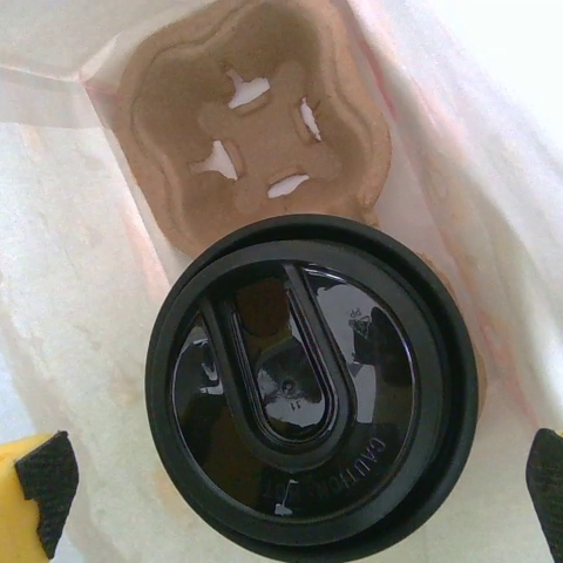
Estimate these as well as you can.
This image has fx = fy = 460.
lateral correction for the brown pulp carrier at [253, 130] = left
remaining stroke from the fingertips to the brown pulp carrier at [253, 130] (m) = 0.162
